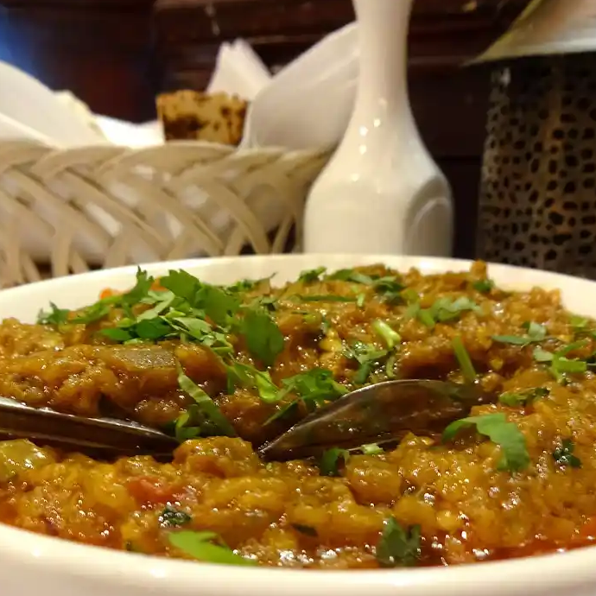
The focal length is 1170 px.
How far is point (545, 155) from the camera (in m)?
0.549
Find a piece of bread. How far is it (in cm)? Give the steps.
Position in the image: (201, 117)
Edges: (158, 111), (243, 121)
Apparent size = sqrt((243 - 158)^2 + (121 - 111)^2) = 86 px
Real size ≈ 4.9 cm
Depth = focal length * real size / apparent size = 1170 * 4.9 / 86 = 66.7 cm
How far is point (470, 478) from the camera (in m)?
0.377
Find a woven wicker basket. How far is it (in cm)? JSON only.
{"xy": [119, 202], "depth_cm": 58.6}
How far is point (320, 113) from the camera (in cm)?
62.7
